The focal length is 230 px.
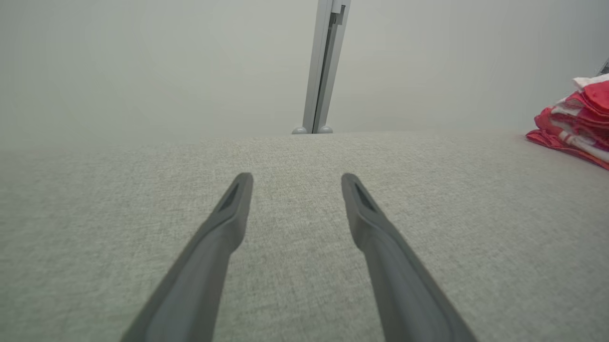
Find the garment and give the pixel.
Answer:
(578, 124)

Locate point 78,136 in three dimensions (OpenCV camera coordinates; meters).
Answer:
(-0.445, -0.051, 0.442)

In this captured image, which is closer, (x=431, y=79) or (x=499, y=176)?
(x=499, y=176)

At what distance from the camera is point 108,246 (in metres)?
0.11

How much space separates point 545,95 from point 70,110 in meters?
1.30

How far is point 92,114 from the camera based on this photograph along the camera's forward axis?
43.1 centimetres

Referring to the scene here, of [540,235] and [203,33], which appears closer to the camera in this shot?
[540,235]

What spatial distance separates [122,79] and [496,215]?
1.853 ft

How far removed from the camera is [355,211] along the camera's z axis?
84 mm

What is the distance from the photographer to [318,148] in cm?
23.4

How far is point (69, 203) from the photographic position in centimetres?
13.8

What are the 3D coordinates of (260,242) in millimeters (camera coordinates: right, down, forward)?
(-23, 42, 124)

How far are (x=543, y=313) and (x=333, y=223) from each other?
108 millimetres

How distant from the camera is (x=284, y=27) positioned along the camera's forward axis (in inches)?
17.72

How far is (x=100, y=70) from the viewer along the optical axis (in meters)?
0.40

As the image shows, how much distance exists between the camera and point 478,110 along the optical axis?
2.367 ft

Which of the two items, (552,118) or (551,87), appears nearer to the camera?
(552,118)

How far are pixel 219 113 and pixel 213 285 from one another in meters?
0.48
